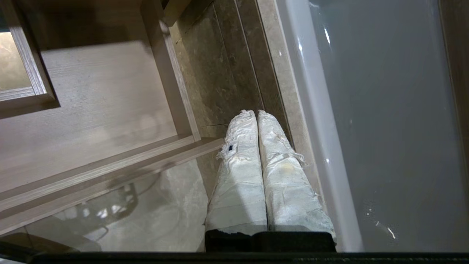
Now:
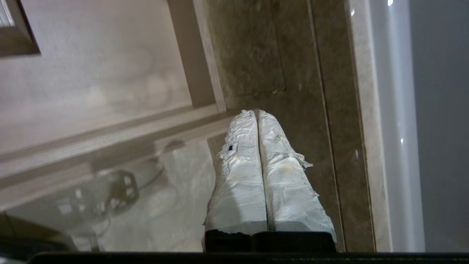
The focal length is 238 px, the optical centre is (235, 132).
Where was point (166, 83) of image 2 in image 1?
[155, 119]
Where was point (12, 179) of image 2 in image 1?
[44, 198]
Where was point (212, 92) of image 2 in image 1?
[189, 127]
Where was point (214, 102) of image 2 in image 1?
[191, 134]
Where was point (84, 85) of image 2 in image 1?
[91, 126]
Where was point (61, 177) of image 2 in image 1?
[78, 195]
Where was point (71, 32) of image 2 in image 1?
[82, 88]
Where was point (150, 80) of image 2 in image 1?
[142, 118]
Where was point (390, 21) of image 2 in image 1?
[305, 73]
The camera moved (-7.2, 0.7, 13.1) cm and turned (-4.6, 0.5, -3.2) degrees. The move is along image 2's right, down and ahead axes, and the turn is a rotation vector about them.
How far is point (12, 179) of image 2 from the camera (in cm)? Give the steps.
Match in image 1: (44, 198)
Lens distortion: small
Without the rotation = (44, 198) rotated by (4.6, -0.5, 3.2) degrees = (41, 168)
Parallax in x = 41 - 12 = 29 px
Pixels from centre = 41 - 235 = -194 px
Depth = (focal length * move right - pixels from centre * move ahead) / parallax = (238 * (-7.2) - (-194) * 13.1) / 29 = (-1713.6 - (-2541.4)) / 29 = 827.8 / 29 = 28.5 cm
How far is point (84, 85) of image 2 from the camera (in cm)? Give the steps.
Match in image 1: (91, 126)
Lens distortion: small
Without the rotation = (91, 126) rotated by (4.6, -0.5, 3.2) degrees = (88, 99)
Parallax in y = 99 - 85 = 14 px
Pixels from centre = 99 - 132 = -33 px
Depth = (focal length * move down - pixels from centre * move ahead) / parallax = (238 * 0.7 - (-33) * 13.1) / 14 = (166.6 - (-432.3)) / 14 = 598.9 / 14 = 42.8 cm
